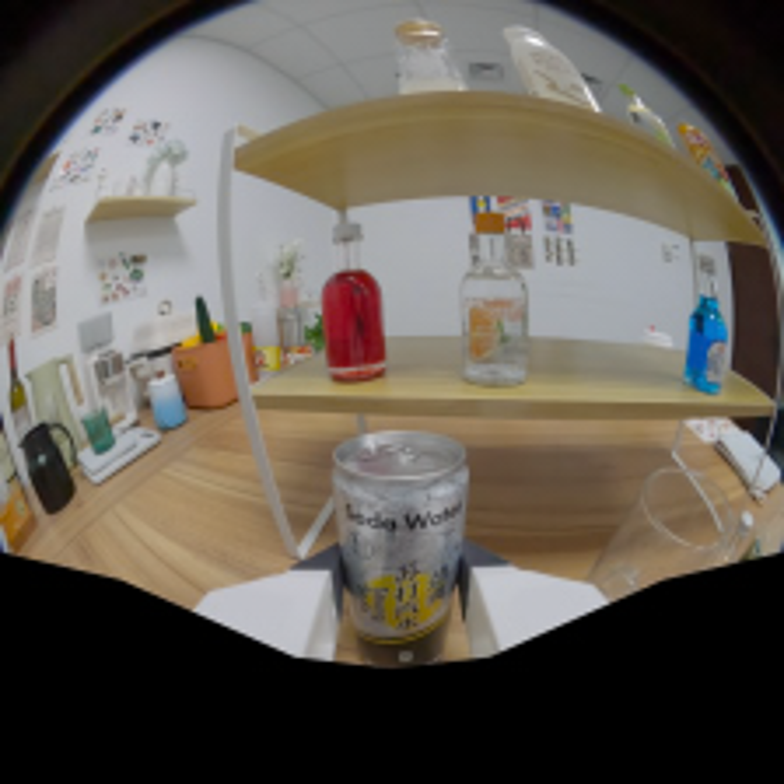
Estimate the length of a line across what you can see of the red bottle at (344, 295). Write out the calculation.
True span: about 3.4 cm
Opposite edges: (323, 295), (379, 295)
Span in pixels = 379 - 323 = 56 px
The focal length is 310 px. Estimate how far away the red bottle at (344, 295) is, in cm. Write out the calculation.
Distance = focal length * true span / span in pixels = 310 * 3.4 / 56 = 18.8 cm
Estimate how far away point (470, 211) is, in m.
1.640
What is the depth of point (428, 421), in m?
0.497
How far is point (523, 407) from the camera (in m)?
0.143
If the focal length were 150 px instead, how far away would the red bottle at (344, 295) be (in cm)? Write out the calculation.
Distance = focal length * true span / span in pixels = 150 * 3.4 / 56 = 9.1 cm
